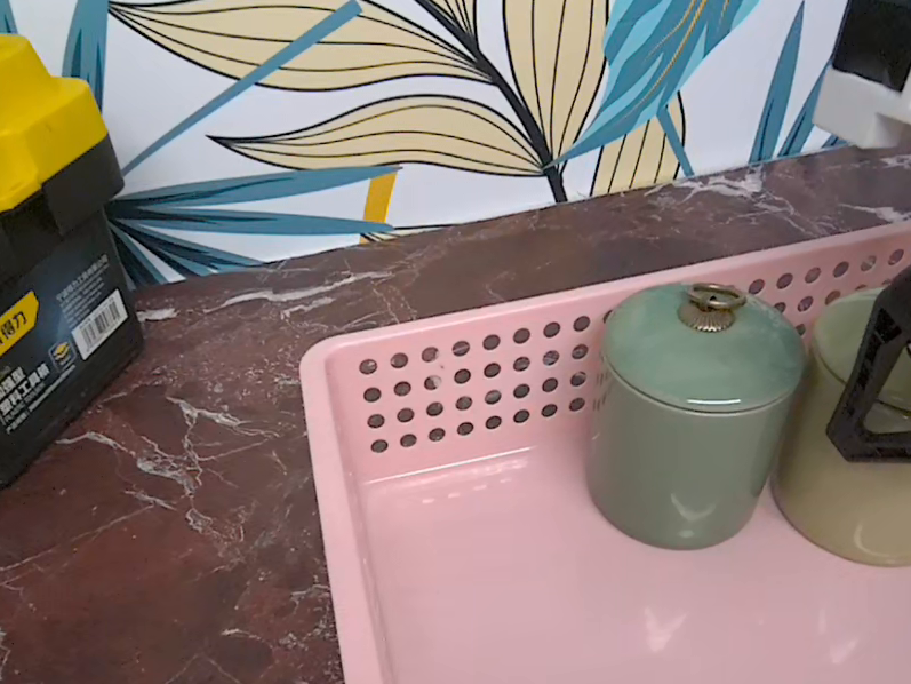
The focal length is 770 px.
With pixel x increasing to the right, is the green canister @ (701, 360)'s x-coordinate minus the image centre's x negative or positive? positive
If I pad the canvas so the green canister @ (701, 360) ends up centred, which side needs the extra padding, left or right? right
